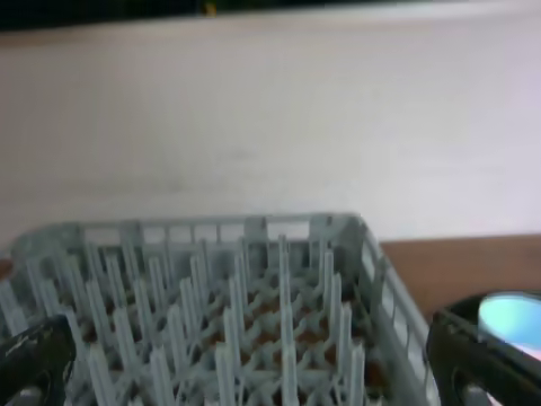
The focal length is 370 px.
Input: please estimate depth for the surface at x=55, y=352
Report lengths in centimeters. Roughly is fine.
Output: 9 centimetres.
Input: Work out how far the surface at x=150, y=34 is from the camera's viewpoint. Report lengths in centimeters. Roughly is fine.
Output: 56 centimetres.
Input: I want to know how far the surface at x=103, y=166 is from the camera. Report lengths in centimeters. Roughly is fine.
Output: 62 centimetres.
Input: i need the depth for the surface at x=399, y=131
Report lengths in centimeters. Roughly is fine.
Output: 60 centimetres.
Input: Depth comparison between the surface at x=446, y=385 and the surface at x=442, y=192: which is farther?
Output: The surface at x=442, y=192.
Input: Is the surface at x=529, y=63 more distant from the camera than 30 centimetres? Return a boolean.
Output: True
